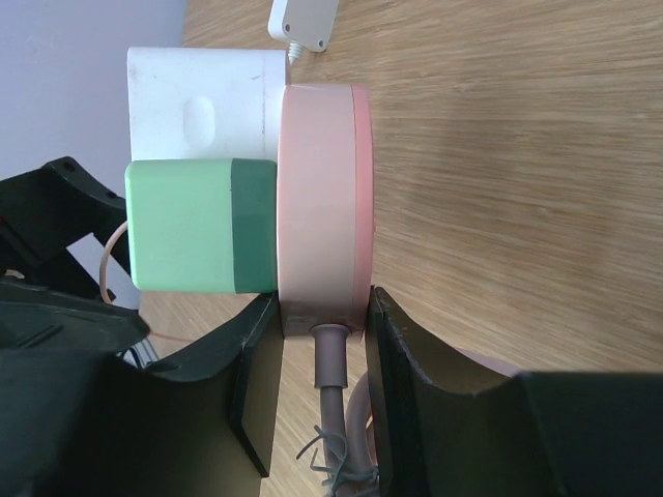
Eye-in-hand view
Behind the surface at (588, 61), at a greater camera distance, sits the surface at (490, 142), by 39 mm.
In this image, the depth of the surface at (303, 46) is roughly 370 mm.
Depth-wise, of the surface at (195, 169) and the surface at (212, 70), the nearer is the surface at (195, 169).
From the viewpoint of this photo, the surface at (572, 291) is 198 mm away.
